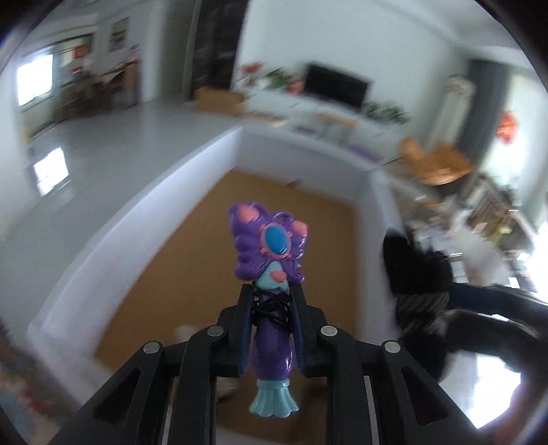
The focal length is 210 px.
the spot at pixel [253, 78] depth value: 2.409 m
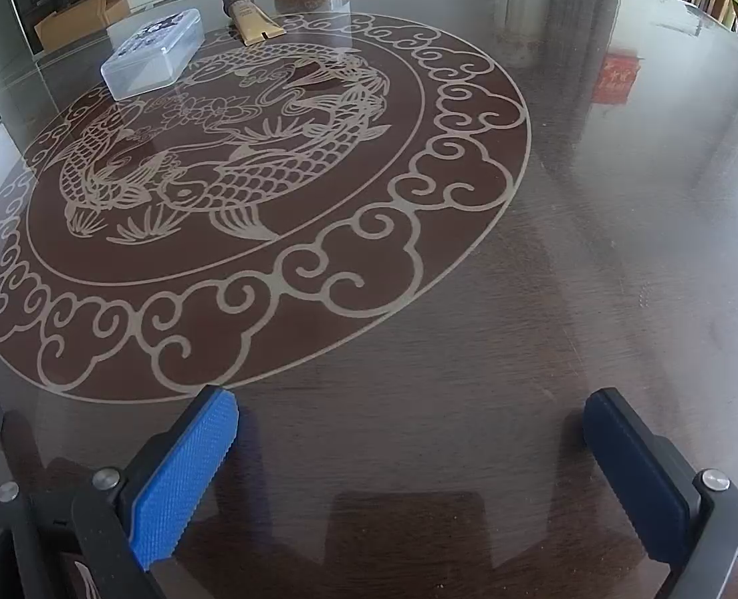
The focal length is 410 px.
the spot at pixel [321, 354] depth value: 0.128 m
